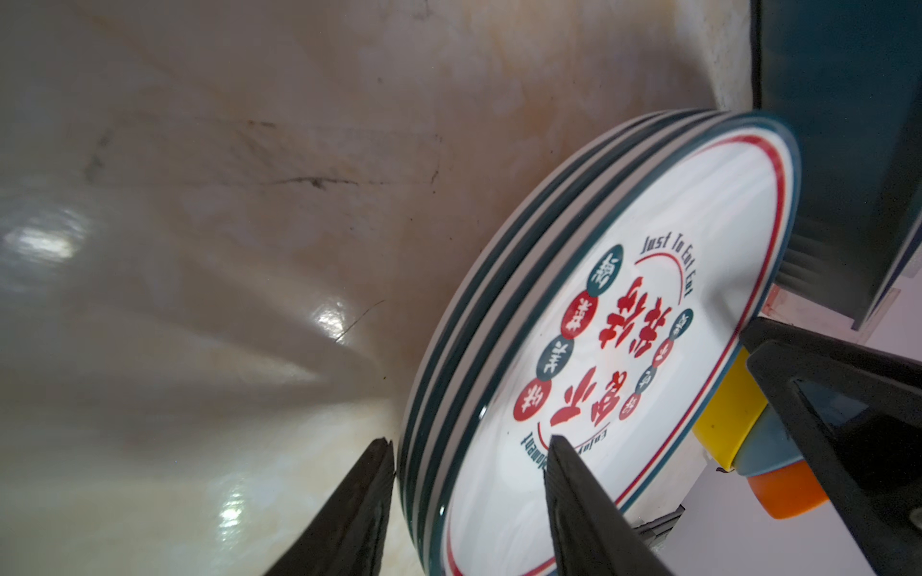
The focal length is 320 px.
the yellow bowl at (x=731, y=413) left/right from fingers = right 203 mm
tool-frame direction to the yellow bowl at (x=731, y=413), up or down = down
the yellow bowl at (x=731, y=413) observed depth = 242 mm
